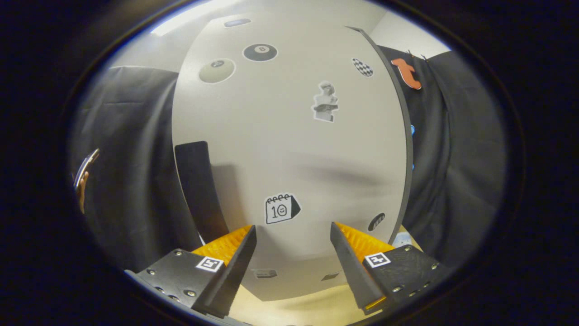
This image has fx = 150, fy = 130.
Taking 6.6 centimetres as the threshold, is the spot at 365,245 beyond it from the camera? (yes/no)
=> Yes
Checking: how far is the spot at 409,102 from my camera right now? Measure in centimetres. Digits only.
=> 58.9
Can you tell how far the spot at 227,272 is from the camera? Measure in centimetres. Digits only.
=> 6.1
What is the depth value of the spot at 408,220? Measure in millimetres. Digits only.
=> 827
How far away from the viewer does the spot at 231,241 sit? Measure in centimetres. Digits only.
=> 10.4
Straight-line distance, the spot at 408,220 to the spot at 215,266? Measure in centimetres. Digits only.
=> 127.4
